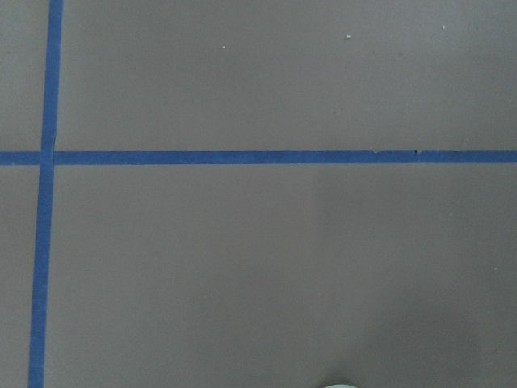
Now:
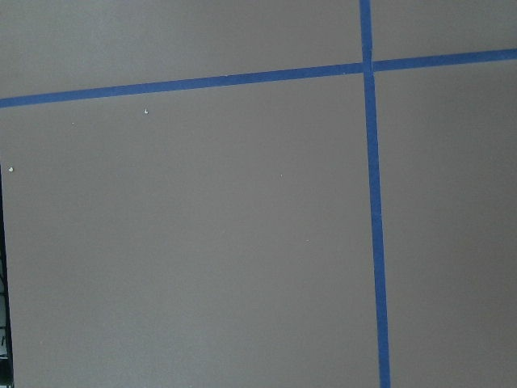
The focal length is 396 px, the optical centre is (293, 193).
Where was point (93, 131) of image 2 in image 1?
out of view
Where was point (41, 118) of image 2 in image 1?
out of view
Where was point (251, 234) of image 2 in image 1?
out of view
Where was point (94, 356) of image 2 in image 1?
out of view
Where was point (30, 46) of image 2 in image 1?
out of view
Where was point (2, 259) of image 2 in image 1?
out of view
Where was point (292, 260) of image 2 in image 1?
out of view
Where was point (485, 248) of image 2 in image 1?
out of view
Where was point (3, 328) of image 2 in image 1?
out of view
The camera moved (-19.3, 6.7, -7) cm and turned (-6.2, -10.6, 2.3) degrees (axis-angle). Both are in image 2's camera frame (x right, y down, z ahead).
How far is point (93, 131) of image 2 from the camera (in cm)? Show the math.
In image 1: out of view, so can't triangulate
Estimated depth: about 41.4 cm
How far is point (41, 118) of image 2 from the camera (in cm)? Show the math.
In image 1: out of view, so can't triangulate
Estimated depth: about 42.1 cm
